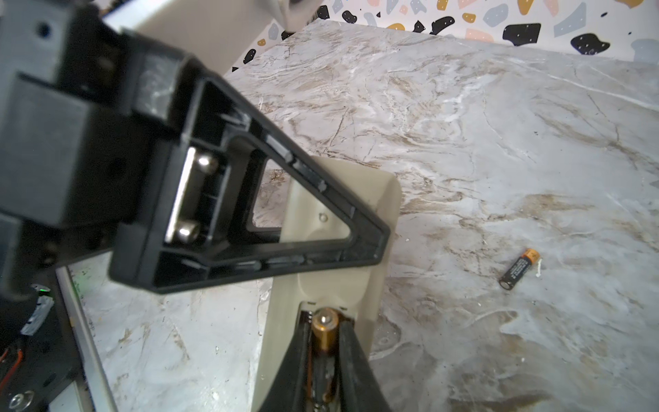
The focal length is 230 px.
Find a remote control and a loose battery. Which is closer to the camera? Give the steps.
Remote control: pixel (339, 283), depth ≈ 9.5 cm
Loose battery: pixel (518, 269), depth ≈ 19.6 cm
Compare the depths: 9.5 < 19.6
Closer: remote control
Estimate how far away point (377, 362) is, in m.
0.182
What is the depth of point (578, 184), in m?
0.244
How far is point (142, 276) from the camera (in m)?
0.069
